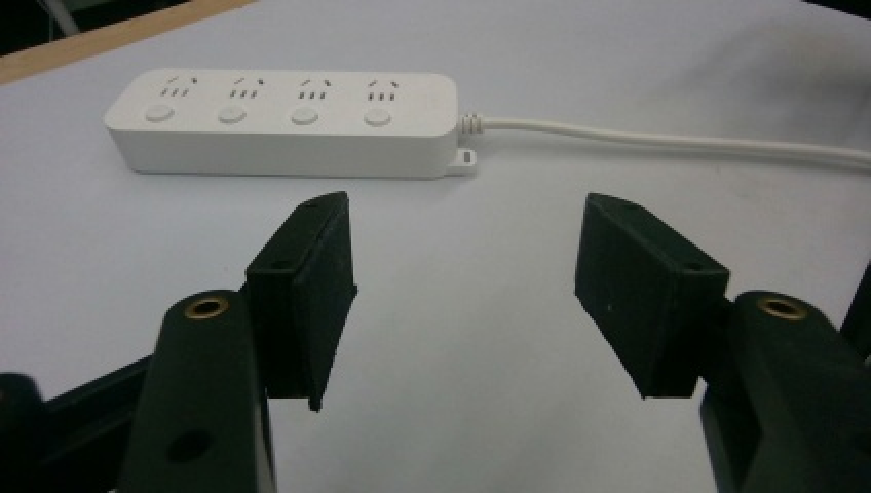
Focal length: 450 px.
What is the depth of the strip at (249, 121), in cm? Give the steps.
Actual span: about 20.1 cm
Endpoints: (103, 119), (458, 126)
Apparent span = sqrt((458 - 103)^2 + (126 - 119)^2) = 355 px
Depth = focal length * actual span / apparent span = 450 * 20.1 / 355 = 25.5 cm
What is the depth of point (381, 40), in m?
0.380
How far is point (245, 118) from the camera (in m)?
0.253
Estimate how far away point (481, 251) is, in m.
0.231
